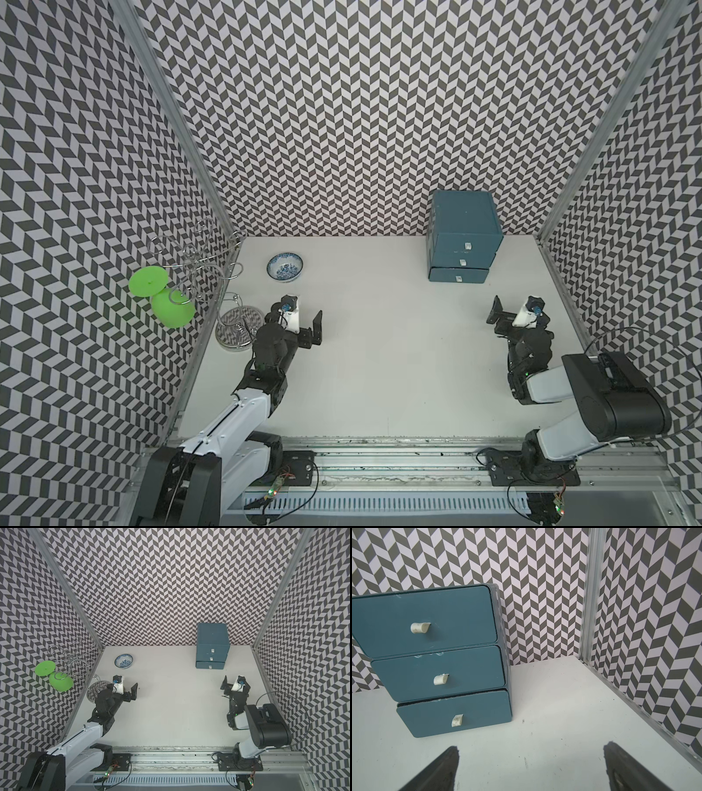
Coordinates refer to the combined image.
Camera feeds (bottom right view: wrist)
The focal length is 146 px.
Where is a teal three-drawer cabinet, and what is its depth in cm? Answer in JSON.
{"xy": [429, 623], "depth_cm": 18.3}
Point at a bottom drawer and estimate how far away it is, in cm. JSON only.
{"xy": [456, 716], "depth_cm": 25.5}
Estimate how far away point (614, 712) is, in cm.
30.4
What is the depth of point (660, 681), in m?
0.29
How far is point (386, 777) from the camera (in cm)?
22.0
